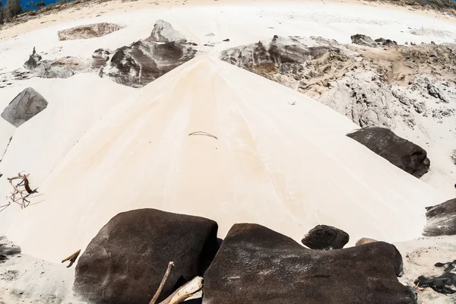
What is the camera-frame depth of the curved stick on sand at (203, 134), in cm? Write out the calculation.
Opposite edges: (188, 134), (218, 138)
Physical size across the view ≈ 37.2 cm
Size in the image = √((218 − 188)² + (138 − 134)²) = 30 px
Focal length ≈ 380 px
Depth = focal length × physical size / size in the image = 380 × 37.2 / 30 = 471.2 cm
